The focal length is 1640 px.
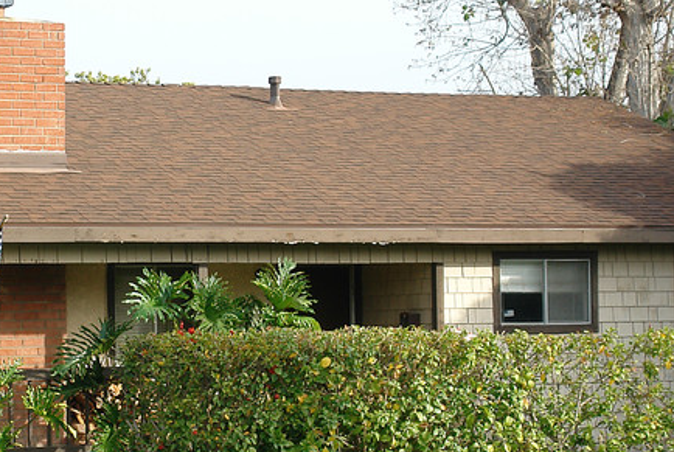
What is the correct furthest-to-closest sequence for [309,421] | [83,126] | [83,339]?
1. [83,126]
2. [83,339]
3. [309,421]

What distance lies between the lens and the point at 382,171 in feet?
72.4

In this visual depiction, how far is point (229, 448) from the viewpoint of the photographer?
12632 millimetres

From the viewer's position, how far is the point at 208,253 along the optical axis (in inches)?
765

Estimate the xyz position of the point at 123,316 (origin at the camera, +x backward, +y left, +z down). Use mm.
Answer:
(-20277, 2649, 1119)

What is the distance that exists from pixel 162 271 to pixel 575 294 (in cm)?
530

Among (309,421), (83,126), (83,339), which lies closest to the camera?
(309,421)

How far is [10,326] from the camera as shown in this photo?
19717mm

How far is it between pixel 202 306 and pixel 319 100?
8351 mm

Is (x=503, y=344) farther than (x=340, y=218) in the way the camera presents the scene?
No

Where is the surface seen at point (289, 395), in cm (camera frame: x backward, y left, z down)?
(-1277, 37, 132)

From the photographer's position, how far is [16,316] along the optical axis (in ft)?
64.8

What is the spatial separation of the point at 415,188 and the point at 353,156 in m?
1.62

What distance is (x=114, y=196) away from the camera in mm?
19498

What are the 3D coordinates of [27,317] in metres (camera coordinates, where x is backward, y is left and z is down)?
(-19.84, 3.78, 1.12)

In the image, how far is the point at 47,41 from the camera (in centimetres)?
2063

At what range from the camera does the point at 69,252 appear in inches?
738

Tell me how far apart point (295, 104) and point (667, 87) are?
445 inches

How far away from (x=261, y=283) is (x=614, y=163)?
7.77 m

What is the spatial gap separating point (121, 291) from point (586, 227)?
19.2 feet

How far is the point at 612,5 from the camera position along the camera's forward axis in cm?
3408

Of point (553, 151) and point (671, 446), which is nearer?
point (671, 446)
